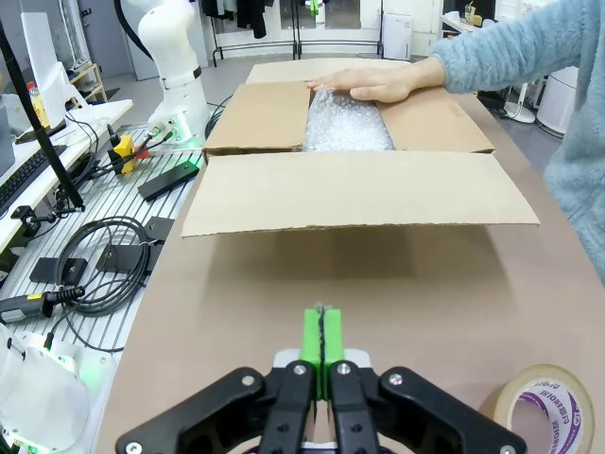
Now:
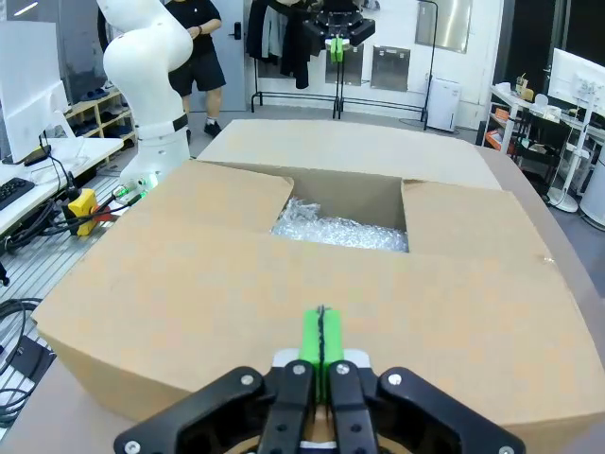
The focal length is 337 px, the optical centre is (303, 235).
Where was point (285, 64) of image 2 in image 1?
[240, 18]
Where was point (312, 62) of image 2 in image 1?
[267, 13]
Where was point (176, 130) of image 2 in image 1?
[195, 78]
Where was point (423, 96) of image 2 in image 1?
[377, 31]
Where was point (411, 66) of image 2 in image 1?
[362, 5]
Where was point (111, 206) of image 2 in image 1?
[148, 144]
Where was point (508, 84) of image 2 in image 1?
[456, 12]
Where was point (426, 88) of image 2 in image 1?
[379, 23]
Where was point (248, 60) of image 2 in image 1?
[205, 19]
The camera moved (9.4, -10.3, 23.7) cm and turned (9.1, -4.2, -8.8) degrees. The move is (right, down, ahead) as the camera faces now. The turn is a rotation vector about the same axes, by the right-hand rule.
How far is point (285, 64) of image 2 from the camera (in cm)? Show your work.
In image 1: (240, 18)
Lens distortion: too large to triangulate
Estimated depth ≈ 351.0 cm
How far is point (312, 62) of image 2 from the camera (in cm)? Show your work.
In image 1: (267, 13)
Lens distortion: too large to triangulate
Estimated depth ≈ 359.2 cm
